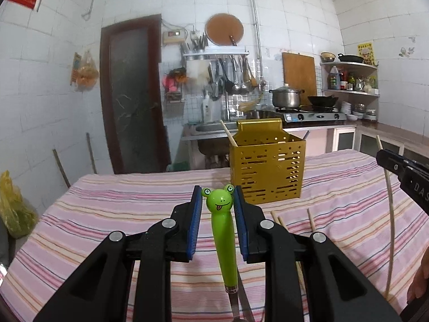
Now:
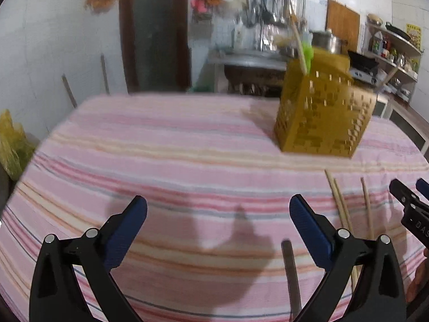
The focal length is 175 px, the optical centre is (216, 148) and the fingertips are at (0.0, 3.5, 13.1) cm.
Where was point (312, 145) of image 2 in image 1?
[258, 196]
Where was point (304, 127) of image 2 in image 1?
[246, 184]
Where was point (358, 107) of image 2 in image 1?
[289, 157]
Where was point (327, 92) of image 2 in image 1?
[256, 154]
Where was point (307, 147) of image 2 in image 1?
[254, 198]
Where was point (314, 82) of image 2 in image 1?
[243, 151]
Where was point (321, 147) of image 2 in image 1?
[266, 196]
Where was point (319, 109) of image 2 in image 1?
[253, 168]
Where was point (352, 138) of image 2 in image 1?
[293, 182]
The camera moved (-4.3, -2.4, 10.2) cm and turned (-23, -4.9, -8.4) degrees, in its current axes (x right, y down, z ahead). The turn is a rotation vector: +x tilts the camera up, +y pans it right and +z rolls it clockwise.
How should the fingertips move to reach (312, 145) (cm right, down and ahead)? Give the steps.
Match in image 1: (258, 196)
Lens distortion: too large to triangulate
Depth ≈ 25.2 cm
Right of the camera ≈ 15.4 cm
Down from the camera ≈ -0.4 cm
Offset = (right, down, depth) - fingertips = (15.4, -0.4, 25.2) - (0.0, 3.5, 13.1) = (15.4, -3.9, 12.1) cm
Between the fingers? no
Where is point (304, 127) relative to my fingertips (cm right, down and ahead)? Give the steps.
Match in image 1: (246, 184)
Lens distortion: too large to triangulate
Depth ≈ 23.5 cm
Right of the camera ≈ 13.0 cm
Down from the camera ≈ -3.0 cm
Offset = (right, down, depth) - fingertips = (13.0, -3.0, 23.5) - (0.0, 3.5, 13.1) = (13.0, -6.5, 10.4) cm
Between the fingers? no
